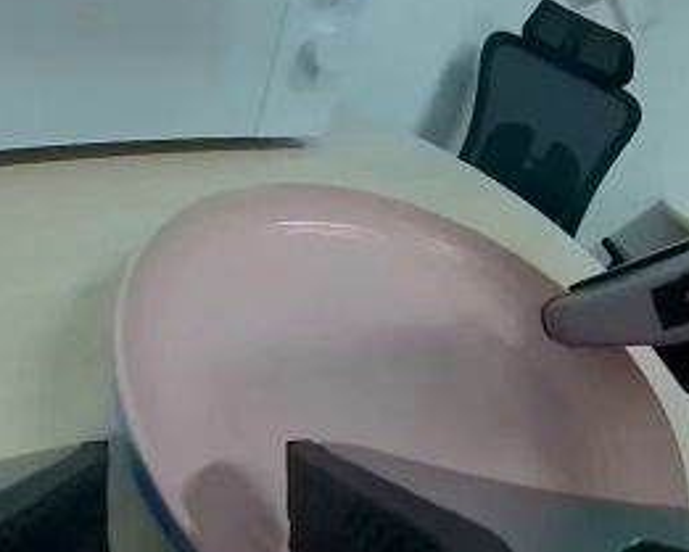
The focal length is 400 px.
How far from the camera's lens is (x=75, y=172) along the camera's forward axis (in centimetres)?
22.9

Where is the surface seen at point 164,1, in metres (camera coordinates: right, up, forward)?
(-0.109, 0.190, 0.215)

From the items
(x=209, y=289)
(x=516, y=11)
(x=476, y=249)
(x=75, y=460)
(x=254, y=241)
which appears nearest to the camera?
(x=75, y=460)

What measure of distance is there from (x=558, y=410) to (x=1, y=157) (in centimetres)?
38.1

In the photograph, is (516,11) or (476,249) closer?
(476,249)

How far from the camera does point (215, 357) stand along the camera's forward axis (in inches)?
5.36

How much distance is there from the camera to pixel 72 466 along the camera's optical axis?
0.069 metres

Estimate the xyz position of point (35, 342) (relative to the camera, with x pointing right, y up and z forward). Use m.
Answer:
(-0.127, -0.031, 0.133)

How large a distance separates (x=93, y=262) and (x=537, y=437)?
23.9cm

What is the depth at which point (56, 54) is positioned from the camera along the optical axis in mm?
183

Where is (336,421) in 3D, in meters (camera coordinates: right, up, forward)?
(-0.001, -0.056, 0.154)

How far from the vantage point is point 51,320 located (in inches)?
5.66

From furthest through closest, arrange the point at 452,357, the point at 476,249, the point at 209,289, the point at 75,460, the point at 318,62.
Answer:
the point at 318,62, the point at 476,249, the point at 452,357, the point at 209,289, the point at 75,460

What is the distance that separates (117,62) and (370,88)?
91.9 cm

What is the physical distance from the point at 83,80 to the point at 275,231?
0.179 m

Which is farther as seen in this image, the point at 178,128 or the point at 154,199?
the point at 178,128

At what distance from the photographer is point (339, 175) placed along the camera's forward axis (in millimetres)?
396

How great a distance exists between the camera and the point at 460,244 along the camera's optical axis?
0.225m

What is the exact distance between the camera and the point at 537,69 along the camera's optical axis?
110.0 cm

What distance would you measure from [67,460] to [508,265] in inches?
8.55

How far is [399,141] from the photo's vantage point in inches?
23.13

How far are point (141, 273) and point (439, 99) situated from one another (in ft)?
4.462

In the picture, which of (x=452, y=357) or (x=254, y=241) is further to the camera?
(x=452, y=357)
